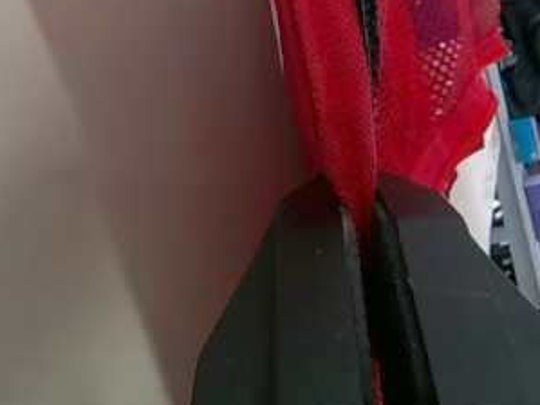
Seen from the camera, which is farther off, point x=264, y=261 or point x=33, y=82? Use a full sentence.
Checking point x=264, y=261 against point x=33, y=82, the farther from the camera turns out to be point x=33, y=82.
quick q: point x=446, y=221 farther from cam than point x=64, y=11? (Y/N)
N
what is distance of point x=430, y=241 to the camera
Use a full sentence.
The camera is separated from point x=430, y=241 by 7.3 cm.
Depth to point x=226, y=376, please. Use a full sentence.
Measured from the camera, point x=226, y=376 is 6.6 cm away.
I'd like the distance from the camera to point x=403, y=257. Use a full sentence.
In this image, the depth of point x=403, y=257 is roughly 7.1 cm.
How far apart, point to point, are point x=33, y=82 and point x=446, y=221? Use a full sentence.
A straight line from point x=33, y=82 to point x=446, y=221 would be 6.3 cm long.
